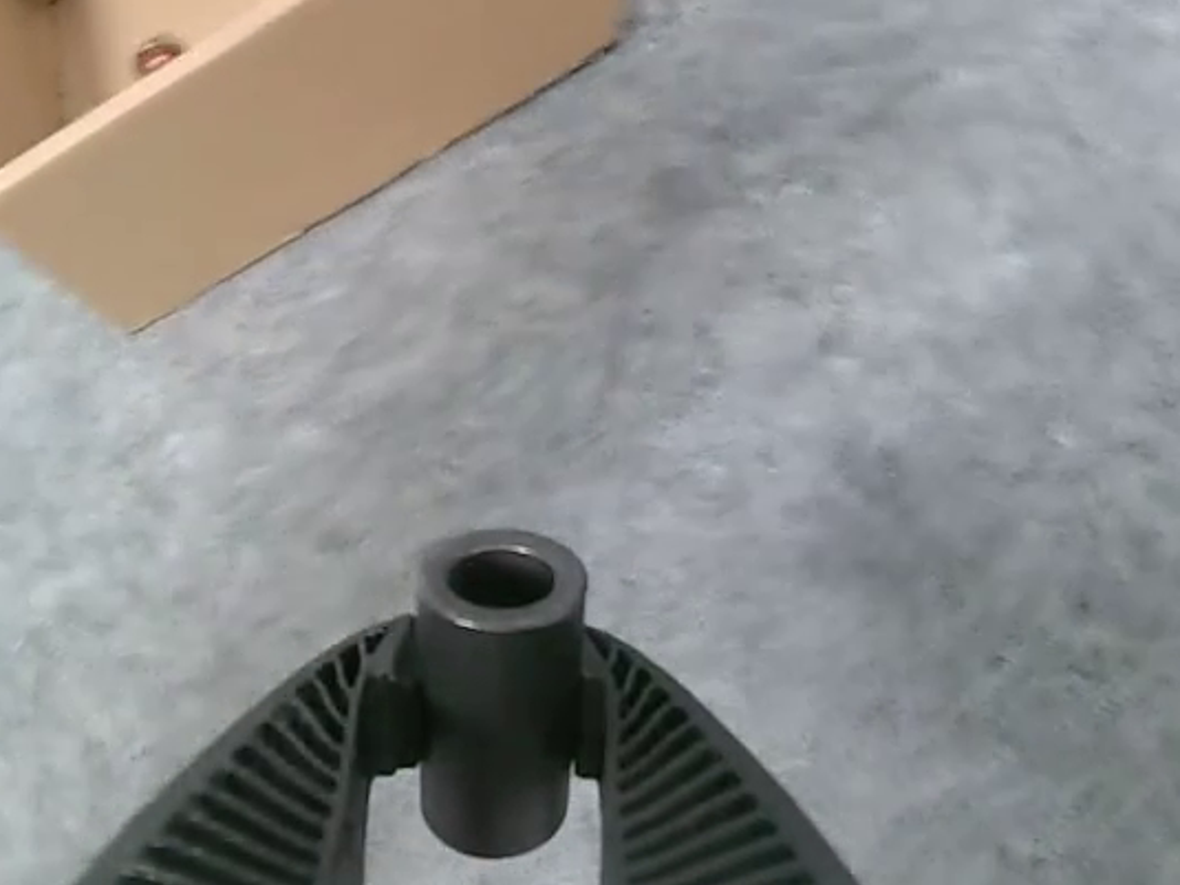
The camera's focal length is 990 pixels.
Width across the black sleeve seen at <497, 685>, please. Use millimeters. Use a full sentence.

The black sleeve seen at <497, 685> has a width of 18 millimeters.

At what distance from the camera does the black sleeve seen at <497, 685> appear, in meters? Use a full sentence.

The depth of the black sleeve seen at <497, 685> is 0.109 meters.

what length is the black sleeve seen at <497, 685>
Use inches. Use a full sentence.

Based on the photo, the length of the black sleeve seen at <497, 685> is estimated at 1.7 inches.

